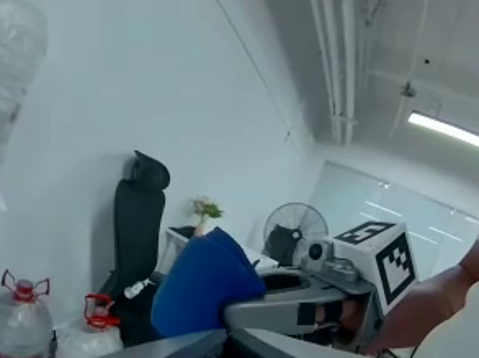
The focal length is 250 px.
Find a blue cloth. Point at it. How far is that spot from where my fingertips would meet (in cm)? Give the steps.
Where the fingertips would meet: at (248, 314), depth ≈ 11.0 cm
Blue cloth: at (214, 273), depth ≈ 18.7 cm
Ahead = object depth - fingertip depth = 18.7 - 11.0 = 7.7 cm
Right of the fingertips ≈ -2.1 cm
Down from the fingertips ≈ 0.3 cm
Total distance = √(ahead² + right² + down²) = √(7.7² + (-2.1)² + 0.3²) = 8.0 cm
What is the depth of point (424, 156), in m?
3.277
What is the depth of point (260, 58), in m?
1.894
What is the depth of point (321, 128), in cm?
389.4
